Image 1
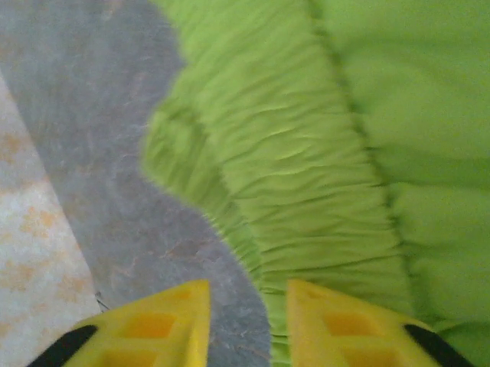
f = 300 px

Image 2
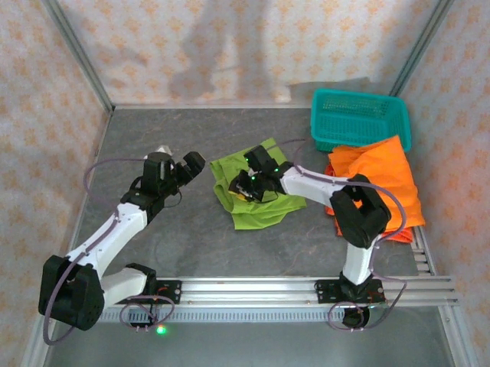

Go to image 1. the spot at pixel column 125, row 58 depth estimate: 21.1 cm
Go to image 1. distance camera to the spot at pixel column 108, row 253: 42.5 cm
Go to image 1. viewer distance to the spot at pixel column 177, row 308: 7.2 cm
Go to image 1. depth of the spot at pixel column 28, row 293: 51.7 cm
